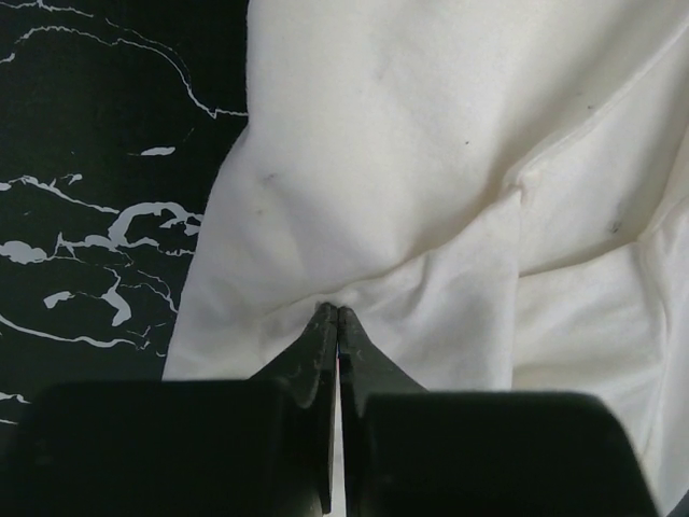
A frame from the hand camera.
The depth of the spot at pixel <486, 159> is 5 in.
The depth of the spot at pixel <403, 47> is 4 in.
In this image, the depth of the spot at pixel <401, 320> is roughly 6 in.
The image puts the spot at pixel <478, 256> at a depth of 5 in.
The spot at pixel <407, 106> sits 4 in from the camera.
